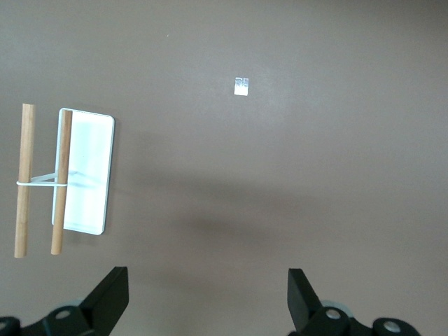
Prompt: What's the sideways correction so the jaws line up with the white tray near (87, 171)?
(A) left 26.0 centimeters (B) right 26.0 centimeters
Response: A

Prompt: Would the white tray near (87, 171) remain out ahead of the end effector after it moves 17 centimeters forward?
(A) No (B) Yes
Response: B

